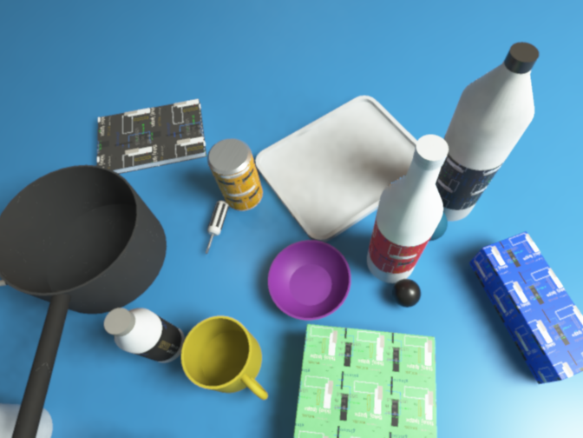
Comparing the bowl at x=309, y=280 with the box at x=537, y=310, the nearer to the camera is the box.
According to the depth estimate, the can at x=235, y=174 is 60.0 cm from the camera.
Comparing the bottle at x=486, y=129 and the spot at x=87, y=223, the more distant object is the spot at x=87, y=223.
